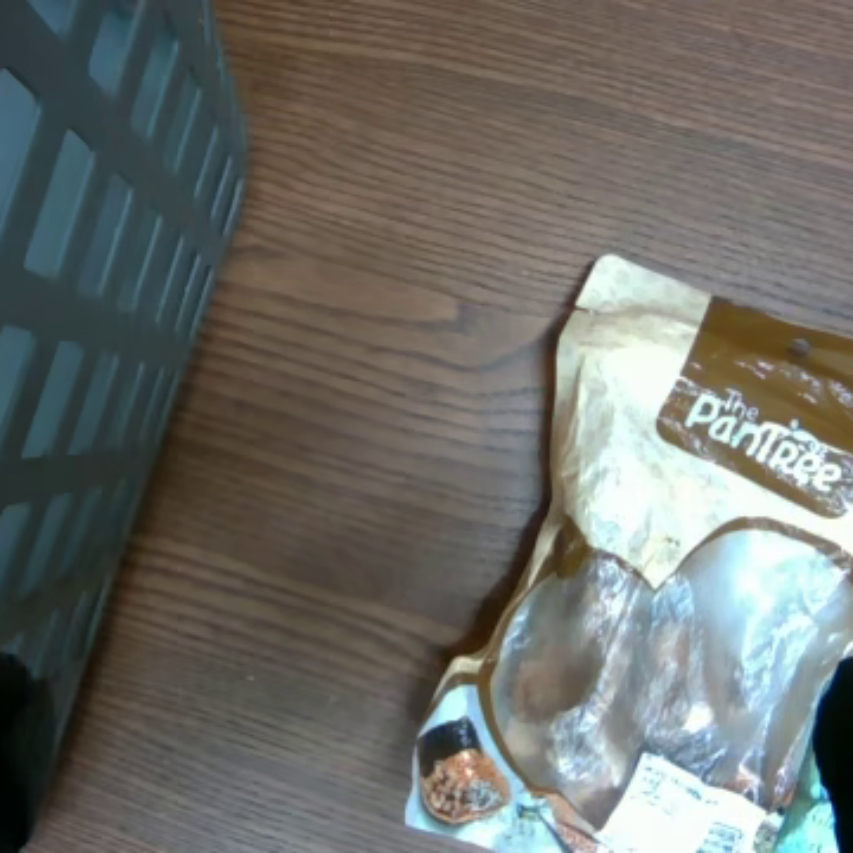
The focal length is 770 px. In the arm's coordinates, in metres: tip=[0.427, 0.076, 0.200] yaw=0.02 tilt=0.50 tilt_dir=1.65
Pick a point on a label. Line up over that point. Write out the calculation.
Label: pixel (676, 816)
Where the gripper would land: (421, 540)
Error right in the image: about 0.089 m
Error up in the image: about -0.091 m
Image right, in the arm's axes = (cos(yaw), sin(yaw)) = (cos(0.02), sin(0.02)) = (1.000, 0.020)
Image up, in the arm's axes = (-sin(yaw), cos(yaw)) = (-0.020, 1.000)
Move = error right * image right + error up * image up = 0.089 * (1.000, 0.020) + (-0.091) * (-0.020, 1.000) = (0.091, -0.089) m
New position = tip + move = (0.427, 0.076) + (0.091, -0.089) = (0.518, -0.013) m
Distance to move = sqrt(0.091^2 + (-0.089)^2) = 0.127 m
Already lined up (within 0.02 m)? 0.127 >= 0.02, so no
